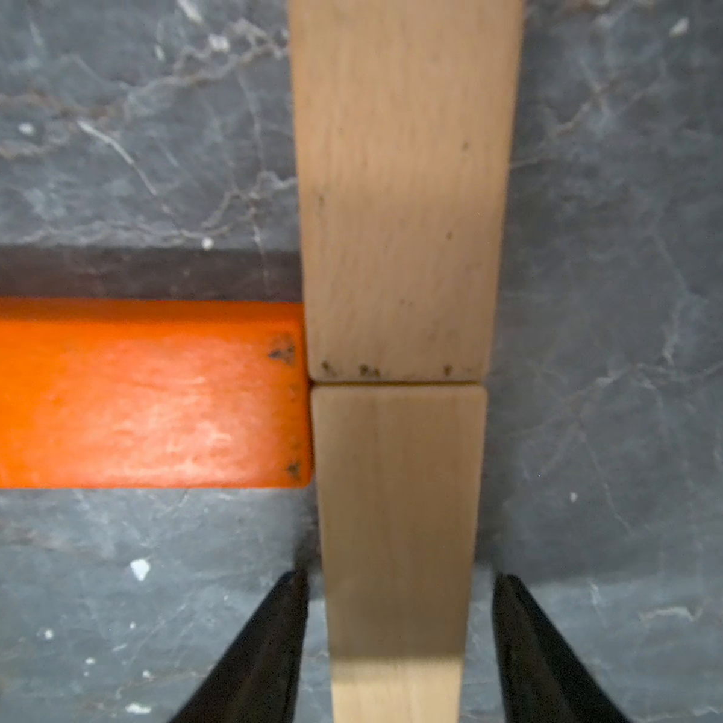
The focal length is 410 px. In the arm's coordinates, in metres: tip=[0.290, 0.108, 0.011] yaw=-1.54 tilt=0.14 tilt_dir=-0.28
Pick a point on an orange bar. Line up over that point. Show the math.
Orange bar: at (2, 393)
Going straight down, the gripper lands at: (407, 593)
Error right in the picture ≈ -0.066 m
Error up in the picture ≈ 0.053 m
Picture right, in the arm's axes = (cos(yaw), sin(yaw)) = (cos(-1.54), sin(-1.54)) = (0.031, -1.000)
Picture up, in the arm's axes = (-sin(yaw), cos(yaw)) = (1.000, 0.031)
Move = error right · picture right + error up · picture up = -0.066 · (0.031, -1.000) + 0.053 · (1.000, 0.031) = (0.051, 0.068) m
New position = tip + move = (0.290, 0.108) + (0.051, 0.068) = (0.341, 0.176) m
Distance to move = √(0.051² + 0.068²) = 0.085 m
Lined up before the move (within 0.02 m)? 0.085 ≥ 0.02, so no
